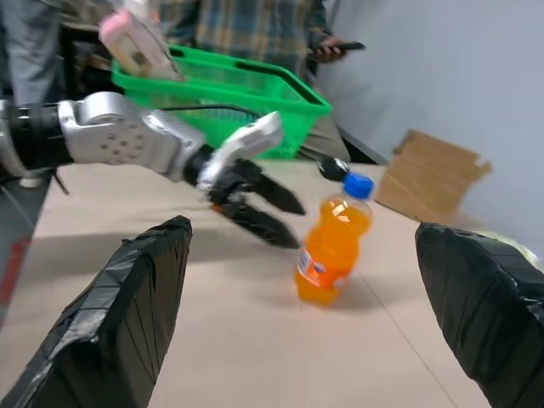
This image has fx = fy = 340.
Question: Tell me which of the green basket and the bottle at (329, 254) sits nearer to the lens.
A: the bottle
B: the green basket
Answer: A

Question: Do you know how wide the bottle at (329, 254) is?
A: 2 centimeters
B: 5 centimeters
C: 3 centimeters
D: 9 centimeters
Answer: B

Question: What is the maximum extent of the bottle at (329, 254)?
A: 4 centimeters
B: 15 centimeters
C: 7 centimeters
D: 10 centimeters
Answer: B

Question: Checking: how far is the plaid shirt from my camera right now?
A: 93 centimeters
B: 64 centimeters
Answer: A

